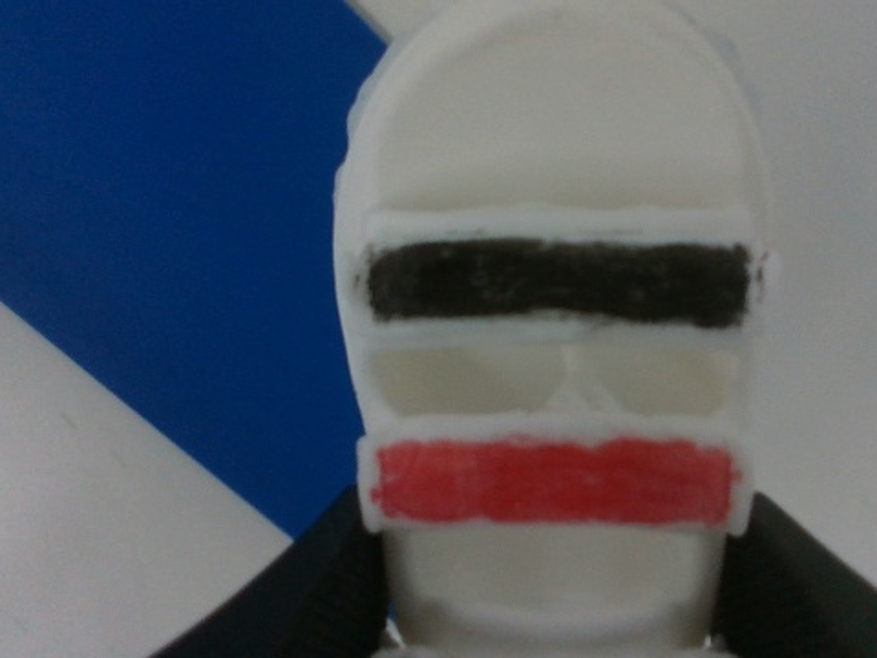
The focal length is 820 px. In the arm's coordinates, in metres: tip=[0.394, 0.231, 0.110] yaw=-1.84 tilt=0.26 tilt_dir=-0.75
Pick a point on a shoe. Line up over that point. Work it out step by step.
Shoe: at (550, 366)
Where the gripper would land: (545, 556)
Offset right in the picture: about -0.003 m
Offset up in the picture: about 0.030 m
Picture right, in the arm's axes = (cos(yaw), sin(yaw)) = (cos(-1.84), sin(-1.84)) = (-0.266, -0.964)
Picture up, in the arm's axes = (-sin(yaw), cos(yaw)) = (0.964, -0.266)
Move = offset right * picture right + offset up * picture up = -0.003 * (-0.266, -0.964) + 0.030 * (0.964, -0.266) = (0.030, -0.005) m
New position = tip + move = (0.394, 0.231) + (0.030, -0.005) = (0.424, 0.226) m
Distance to move = sqrt(0.030^2 + (-0.005)^2) = 0.030 m
Lined up to begin with (within 0.02 m)? 0.030 >= 0.02, so no
